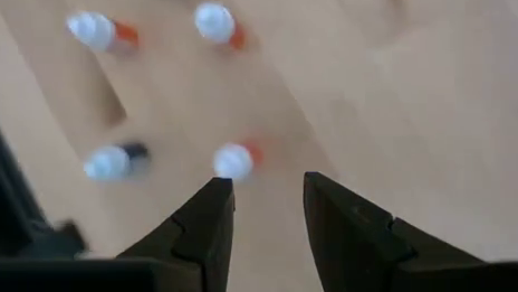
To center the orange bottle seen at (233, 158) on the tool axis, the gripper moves 1.1 centimetres left and 2.1 centimetres down.
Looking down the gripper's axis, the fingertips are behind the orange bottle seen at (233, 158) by 6.1 centimetres.
